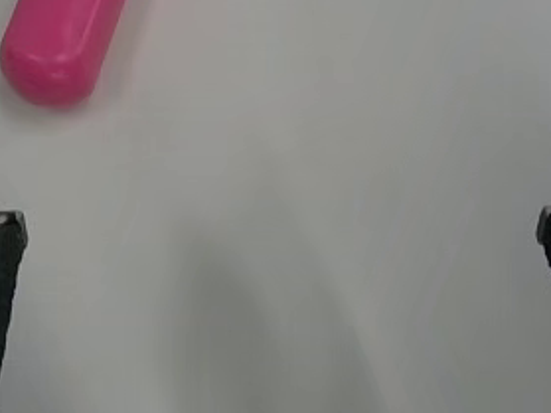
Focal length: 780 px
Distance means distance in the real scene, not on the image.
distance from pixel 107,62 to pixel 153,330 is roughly 62 mm
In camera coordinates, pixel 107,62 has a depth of 175 mm.
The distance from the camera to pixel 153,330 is 160 mm.
